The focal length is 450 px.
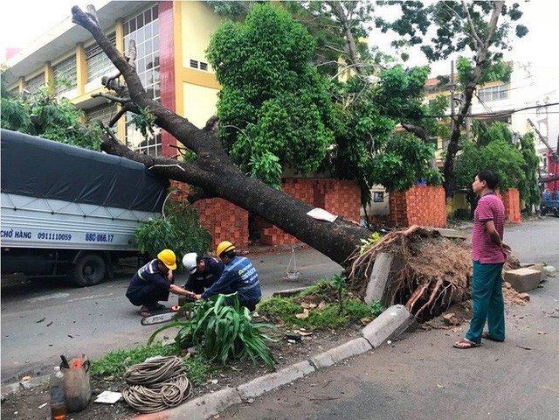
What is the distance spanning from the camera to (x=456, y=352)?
4.54 m

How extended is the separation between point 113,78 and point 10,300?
633 centimetres

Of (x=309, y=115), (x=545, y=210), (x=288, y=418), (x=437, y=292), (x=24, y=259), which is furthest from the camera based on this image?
(x=545, y=210)

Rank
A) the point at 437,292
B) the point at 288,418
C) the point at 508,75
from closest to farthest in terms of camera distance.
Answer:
the point at 288,418
the point at 437,292
the point at 508,75

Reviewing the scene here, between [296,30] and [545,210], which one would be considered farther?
[545,210]

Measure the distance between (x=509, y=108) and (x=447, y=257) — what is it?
1485 inches

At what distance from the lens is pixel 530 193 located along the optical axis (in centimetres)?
3022

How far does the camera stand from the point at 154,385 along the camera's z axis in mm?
3385

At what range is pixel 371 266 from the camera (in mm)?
6148

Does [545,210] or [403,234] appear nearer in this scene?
[403,234]

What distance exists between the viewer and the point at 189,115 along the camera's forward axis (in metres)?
15.7

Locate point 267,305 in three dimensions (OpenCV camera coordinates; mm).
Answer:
(-148, 1198, 5574)

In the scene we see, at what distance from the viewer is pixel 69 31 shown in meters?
19.5

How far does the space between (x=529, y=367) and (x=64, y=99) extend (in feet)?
37.4

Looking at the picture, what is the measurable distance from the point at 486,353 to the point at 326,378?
67.1 inches

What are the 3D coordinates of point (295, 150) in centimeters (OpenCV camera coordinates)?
(44, -162, 1226)

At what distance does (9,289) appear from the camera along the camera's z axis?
30.2ft

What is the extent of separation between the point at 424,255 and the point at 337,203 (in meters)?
9.66

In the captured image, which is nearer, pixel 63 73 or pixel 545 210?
pixel 63 73

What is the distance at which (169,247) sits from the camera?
9516 millimetres

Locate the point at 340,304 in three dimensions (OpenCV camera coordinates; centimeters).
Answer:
(74, 115, 545)

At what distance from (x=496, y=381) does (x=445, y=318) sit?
1.75 meters

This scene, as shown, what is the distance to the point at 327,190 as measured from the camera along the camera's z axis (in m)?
15.6
